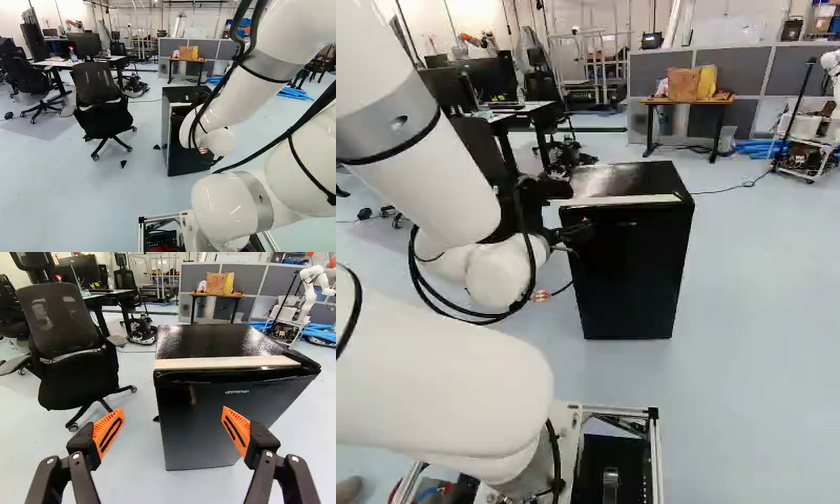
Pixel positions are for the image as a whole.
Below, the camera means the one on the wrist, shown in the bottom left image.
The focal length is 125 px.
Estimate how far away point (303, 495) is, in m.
0.075
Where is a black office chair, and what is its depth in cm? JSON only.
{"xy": [78, 378], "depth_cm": 80.4}
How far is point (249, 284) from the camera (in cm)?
239.2
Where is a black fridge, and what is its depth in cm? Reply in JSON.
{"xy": [199, 431], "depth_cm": 49.2}
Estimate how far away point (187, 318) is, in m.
3.467
